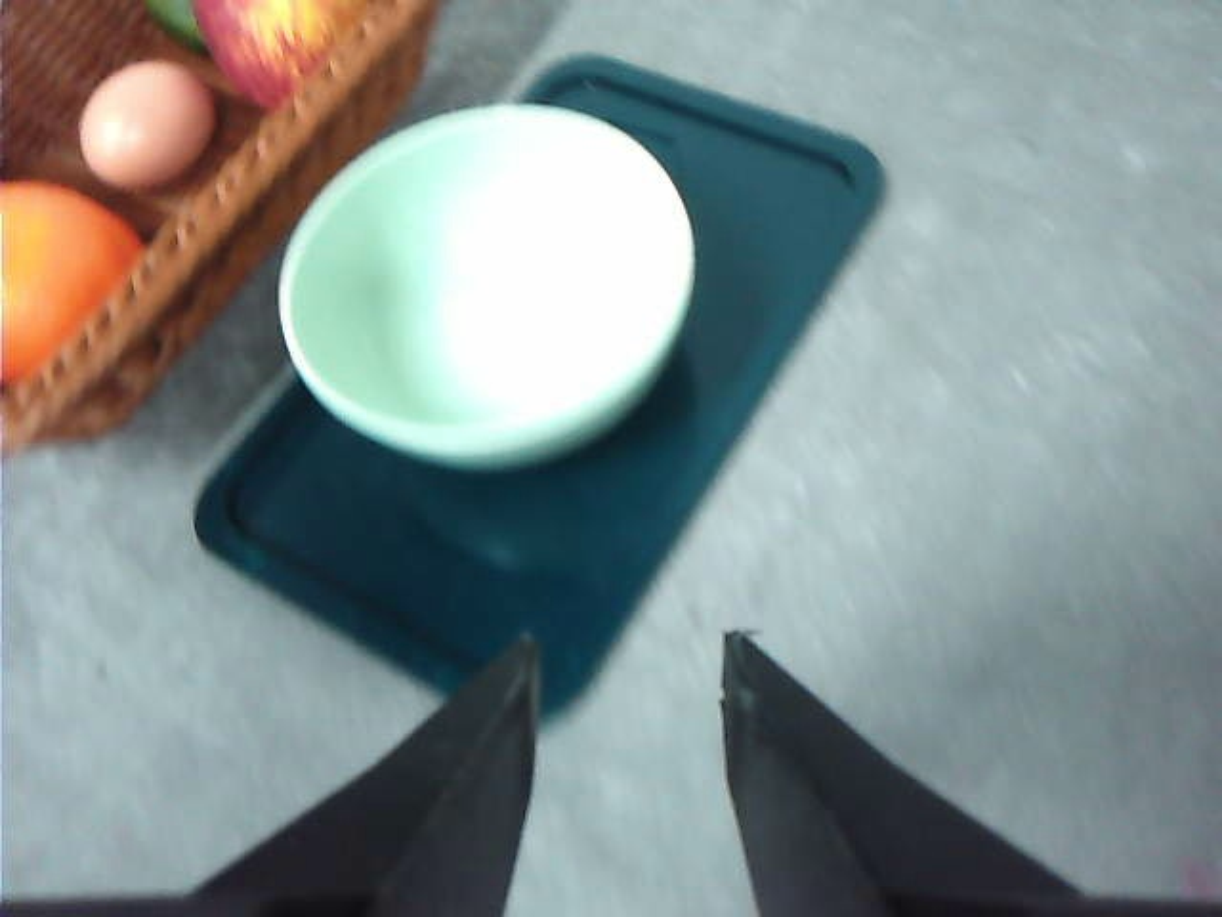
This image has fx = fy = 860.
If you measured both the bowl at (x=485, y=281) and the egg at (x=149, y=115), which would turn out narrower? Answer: The egg.
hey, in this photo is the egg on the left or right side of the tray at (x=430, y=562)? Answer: Left.
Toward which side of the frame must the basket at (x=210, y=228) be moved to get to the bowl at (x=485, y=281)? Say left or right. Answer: Right.
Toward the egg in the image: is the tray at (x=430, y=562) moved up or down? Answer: Up.
